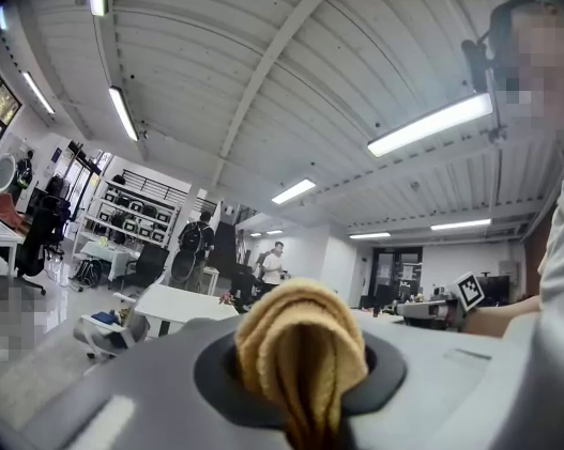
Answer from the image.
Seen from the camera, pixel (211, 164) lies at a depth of 323cm.
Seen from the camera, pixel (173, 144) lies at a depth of 271cm.
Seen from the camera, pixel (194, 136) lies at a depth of 242cm.
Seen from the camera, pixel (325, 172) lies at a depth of 266cm.
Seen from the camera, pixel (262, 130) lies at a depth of 208cm.
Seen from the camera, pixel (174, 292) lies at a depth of 119cm.
